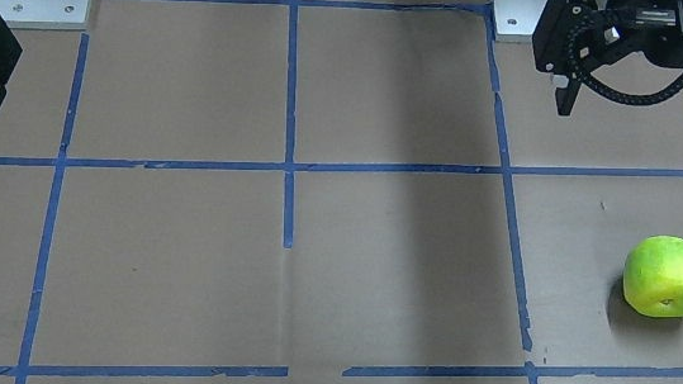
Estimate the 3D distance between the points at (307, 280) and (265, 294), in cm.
4.5
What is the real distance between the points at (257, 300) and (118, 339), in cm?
14.0
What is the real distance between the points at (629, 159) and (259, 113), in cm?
42.1
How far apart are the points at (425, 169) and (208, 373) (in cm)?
32.9
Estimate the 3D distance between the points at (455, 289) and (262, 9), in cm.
43.6
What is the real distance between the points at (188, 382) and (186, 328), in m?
0.057
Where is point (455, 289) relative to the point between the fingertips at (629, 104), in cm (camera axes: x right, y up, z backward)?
-8.4, -14.3, -30.4
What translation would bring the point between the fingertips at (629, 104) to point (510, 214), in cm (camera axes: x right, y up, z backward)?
-2.0, -6.5, -35.1
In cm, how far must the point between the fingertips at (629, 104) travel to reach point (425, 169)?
39.6
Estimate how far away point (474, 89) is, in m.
1.038
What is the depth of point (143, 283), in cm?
89.5
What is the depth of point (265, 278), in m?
0.899
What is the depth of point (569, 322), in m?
0.891
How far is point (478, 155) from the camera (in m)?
0.990
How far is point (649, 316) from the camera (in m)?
0.898
